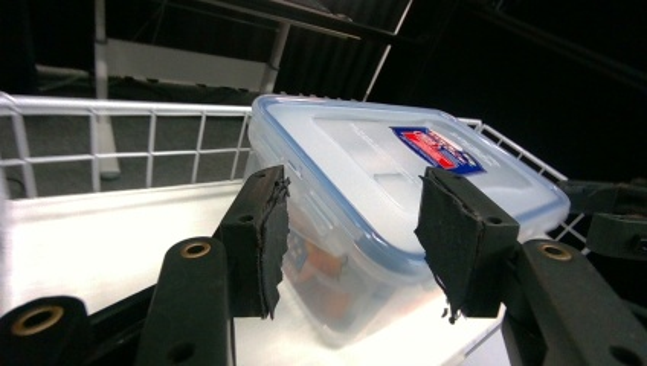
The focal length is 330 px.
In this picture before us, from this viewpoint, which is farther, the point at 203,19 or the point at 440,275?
the point at 203,19

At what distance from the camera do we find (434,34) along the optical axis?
131.5 cm

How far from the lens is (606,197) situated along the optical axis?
9.51 inches

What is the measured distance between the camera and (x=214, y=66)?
1584mm

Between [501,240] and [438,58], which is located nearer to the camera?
[501,240]

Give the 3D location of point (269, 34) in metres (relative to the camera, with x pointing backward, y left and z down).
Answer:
(-1.771, 0.292, -0.800)

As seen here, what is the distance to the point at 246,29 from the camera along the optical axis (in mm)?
1710

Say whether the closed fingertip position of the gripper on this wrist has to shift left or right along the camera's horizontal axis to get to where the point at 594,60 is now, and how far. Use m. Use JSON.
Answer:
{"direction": "right", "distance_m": 0.756}

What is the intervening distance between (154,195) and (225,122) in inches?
70.48

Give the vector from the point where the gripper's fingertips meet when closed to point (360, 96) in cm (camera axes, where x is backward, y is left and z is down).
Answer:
(-241.8, -27.4, -66.9)

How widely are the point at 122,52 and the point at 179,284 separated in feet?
5.48

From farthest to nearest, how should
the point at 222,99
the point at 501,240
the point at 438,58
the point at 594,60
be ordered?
1. the point at 222,99
2. the point at 438,58
3. the point at 594,60
4. the point at 501,240

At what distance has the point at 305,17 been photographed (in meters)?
1.06

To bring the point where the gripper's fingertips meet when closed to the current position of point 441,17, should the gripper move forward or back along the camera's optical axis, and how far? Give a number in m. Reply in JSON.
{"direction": "forward", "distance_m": 1.168}

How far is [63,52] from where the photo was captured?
1607 mm

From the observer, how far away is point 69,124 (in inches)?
57.10

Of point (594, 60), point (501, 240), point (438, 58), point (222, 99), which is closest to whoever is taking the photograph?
point (501, 240)

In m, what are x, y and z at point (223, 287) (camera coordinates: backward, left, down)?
(-0.061, 0.018, 0.019)

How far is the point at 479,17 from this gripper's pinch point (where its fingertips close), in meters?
1.39

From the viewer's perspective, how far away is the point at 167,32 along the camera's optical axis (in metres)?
1.57

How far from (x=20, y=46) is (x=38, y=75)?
486mm

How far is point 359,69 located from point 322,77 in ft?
0.95

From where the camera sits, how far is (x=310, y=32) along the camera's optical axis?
2.03m

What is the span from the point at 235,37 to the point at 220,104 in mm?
444

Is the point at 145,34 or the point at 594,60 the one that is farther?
the point at 145,34

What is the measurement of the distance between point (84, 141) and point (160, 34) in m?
0.61

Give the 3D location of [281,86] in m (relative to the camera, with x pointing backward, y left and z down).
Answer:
(-2.185, 0.278, -0.641)
